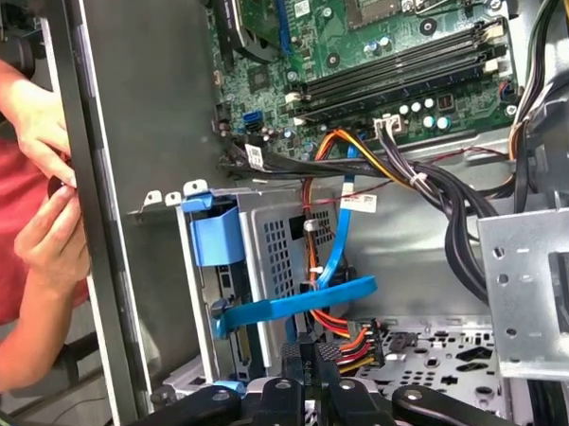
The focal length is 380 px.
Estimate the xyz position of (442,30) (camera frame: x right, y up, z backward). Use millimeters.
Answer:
(114, 132, -270)

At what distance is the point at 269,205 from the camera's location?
238 mm

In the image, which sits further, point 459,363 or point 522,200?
point 459,363

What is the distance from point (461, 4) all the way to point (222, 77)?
0.691 feet

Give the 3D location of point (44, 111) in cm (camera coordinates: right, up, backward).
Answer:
(-29.5, 12.5, -45.9)

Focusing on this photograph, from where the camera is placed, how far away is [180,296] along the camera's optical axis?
286 millimetres

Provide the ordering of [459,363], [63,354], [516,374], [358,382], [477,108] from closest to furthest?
[358,382], [516,374], [459,363], [477,108], [63,354]

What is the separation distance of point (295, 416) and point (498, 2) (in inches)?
11.19

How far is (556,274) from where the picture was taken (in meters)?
0.130

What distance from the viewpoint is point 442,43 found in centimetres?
26.4

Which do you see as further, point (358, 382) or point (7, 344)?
point (7, 344)

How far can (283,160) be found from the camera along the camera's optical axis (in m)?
0.261

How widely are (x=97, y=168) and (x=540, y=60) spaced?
29.0cm

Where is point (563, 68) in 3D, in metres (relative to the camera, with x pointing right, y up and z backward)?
(0.183, 0.095, -0.244)

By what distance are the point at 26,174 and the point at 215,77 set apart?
1.599 ft

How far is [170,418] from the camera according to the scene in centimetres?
9.5

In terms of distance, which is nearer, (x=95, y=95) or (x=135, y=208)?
(x=95, y=95)

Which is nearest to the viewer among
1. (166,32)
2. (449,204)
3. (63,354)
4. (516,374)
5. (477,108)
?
(516,374)

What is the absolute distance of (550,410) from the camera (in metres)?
0.150

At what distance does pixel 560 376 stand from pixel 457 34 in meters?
0.223

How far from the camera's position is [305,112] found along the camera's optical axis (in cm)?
30.9

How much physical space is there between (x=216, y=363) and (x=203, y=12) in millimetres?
322

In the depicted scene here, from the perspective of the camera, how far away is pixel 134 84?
0.271 m
